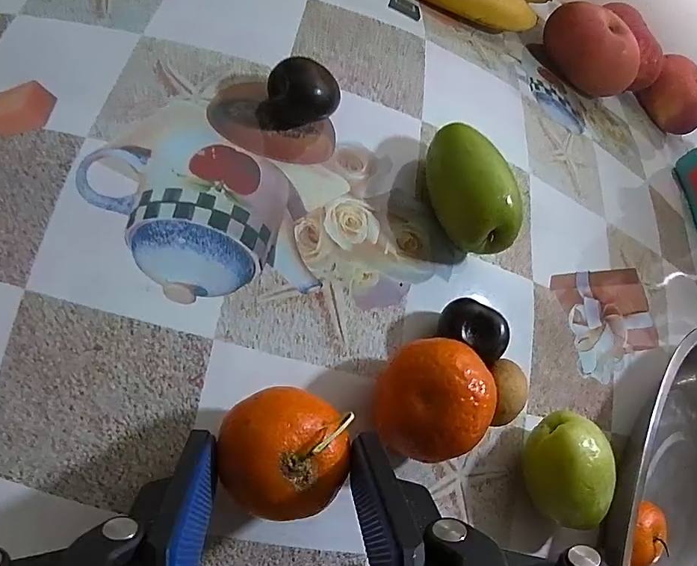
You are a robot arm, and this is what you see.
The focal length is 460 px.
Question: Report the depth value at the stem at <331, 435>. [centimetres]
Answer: about 10.8 centimetres

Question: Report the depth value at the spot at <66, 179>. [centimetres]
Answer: about 13.8 centimetres

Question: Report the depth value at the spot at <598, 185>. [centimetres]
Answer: about 25.7 centimetres

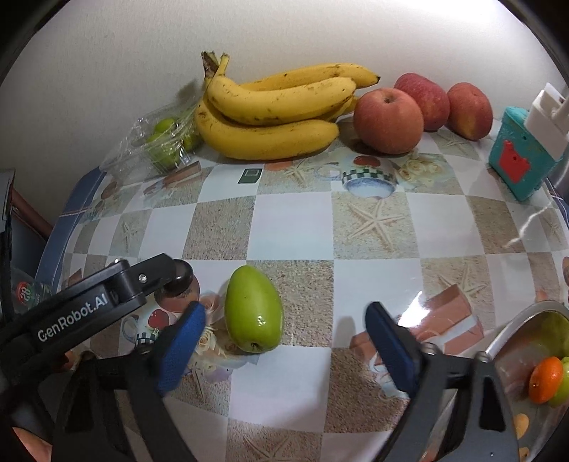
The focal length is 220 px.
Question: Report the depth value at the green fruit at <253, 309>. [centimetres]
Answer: about 11.7 centimetres

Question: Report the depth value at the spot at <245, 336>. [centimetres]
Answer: about 11.4 centimetres

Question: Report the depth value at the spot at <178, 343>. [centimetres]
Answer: about 7.9 centimetres

